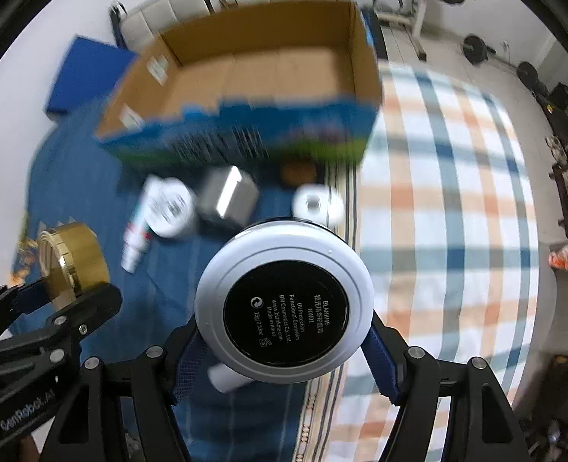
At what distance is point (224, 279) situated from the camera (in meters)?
0.080

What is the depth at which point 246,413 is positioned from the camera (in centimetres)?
18.2

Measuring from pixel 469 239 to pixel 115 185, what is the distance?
447 mm

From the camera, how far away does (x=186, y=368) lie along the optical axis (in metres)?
0.071

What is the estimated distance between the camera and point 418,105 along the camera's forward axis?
0.229 m

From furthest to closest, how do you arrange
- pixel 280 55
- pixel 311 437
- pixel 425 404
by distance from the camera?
pixel 280 55 > pixel 311 437 > pixel 425 404

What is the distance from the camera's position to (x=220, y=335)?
0.267 ft

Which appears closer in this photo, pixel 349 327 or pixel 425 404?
pixel 425 404

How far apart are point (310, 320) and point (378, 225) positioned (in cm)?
14.8

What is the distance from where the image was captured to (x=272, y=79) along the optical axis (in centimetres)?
26.8

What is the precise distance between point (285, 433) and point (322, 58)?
0.468 m

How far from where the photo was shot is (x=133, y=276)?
0.761 ft

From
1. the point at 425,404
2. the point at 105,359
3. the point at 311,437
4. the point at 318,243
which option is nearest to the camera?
the point at 425,404

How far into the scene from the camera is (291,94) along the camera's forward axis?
0.842 feet

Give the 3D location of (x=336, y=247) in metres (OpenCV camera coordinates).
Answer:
(0.018, 0.005, 0.079)

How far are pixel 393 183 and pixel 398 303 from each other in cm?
11.5

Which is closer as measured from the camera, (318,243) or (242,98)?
(318,243)

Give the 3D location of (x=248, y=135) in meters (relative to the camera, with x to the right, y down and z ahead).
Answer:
(-0.031, -0.085, 0.194)

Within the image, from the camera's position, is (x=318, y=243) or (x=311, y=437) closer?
(x=318, y=243)

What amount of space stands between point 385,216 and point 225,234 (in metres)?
0.154

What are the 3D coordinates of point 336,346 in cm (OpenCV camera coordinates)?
(2.1, 4.5, 8.2)

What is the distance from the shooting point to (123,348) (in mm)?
215

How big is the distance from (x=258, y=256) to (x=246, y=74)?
0.312 metres
